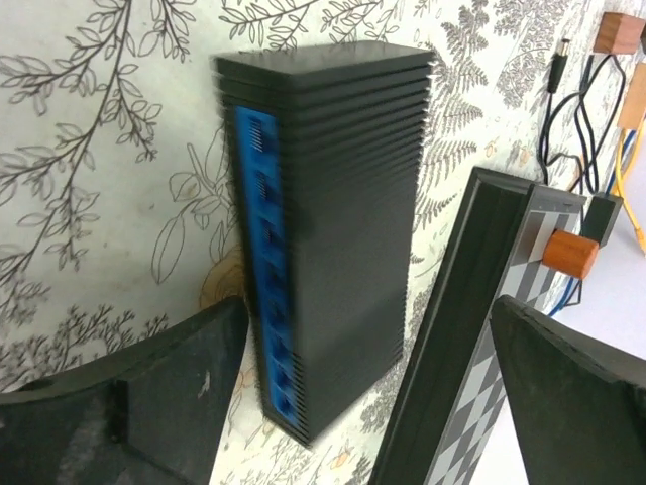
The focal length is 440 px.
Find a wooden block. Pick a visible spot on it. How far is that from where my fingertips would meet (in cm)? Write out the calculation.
Where the fingertips would meet: at (367, 301), depth ≈ 14.9 cm
Wooden block: at (571, 250), depth ≈ 31.0 cm
Forward = object depth - fingertip depth = 31.0 - 14.9 = 16.1 cm
Right of the fingertips ≈ 14.5 cm
Down from the fingertips ≈ -1.6 cm
Total distance = sqrt(forward^2 + right^2 + down^2) = sqrt(16.1^2 + 14.5^2 + (-1.6)^2) = 21.7 cm
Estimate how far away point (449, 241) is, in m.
0.27
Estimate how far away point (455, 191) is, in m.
0.26
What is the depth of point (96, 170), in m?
0.10
